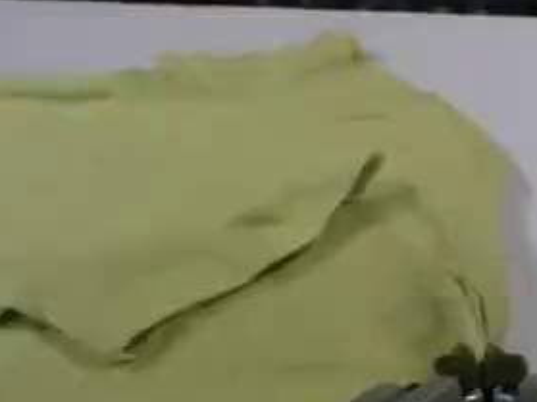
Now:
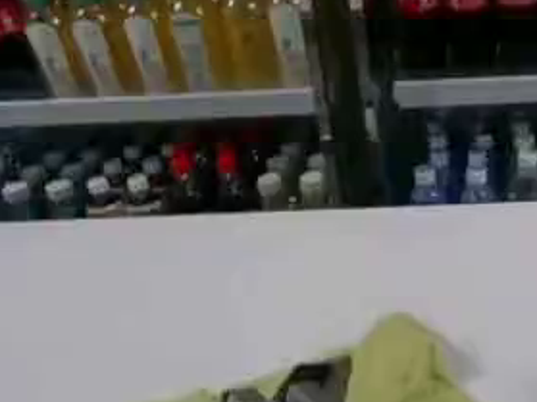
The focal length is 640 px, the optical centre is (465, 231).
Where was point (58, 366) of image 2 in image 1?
[65, 75]
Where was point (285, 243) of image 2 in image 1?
[234, 25]
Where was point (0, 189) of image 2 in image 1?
out of view
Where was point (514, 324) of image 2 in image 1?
[403, 72]
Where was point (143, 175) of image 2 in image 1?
hidden
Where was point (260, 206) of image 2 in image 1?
hidden
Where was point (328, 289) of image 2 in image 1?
[268, 49]
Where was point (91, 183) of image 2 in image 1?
hidden
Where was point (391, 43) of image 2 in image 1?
out of view
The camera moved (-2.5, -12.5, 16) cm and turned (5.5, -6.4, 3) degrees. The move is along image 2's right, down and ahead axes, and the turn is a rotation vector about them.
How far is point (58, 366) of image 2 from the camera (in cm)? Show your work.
Match in image 1: (65, 75)
Lens distortion: too large to triangulate
Depth ≈ 33.7 cm
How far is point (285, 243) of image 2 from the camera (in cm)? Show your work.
Match in image 1: (234, 25)
Lens distortion: small
Corrected for the turn = (234, 25) rotated by (-5.5, 6.4, -3) degrees = (308, 106)
Shift in y = 106 - 243 = -137 px
Pixels from centre = 106 - 231 = -125 px
Depth = (focal length × move down - pixels from centre × move ahead) / shift = (640 × (-12.5) - (-125) × 16) / (-137) = (-8000 - (-2000)) / (-137) = -6000 / (-137) = 43.8 cm
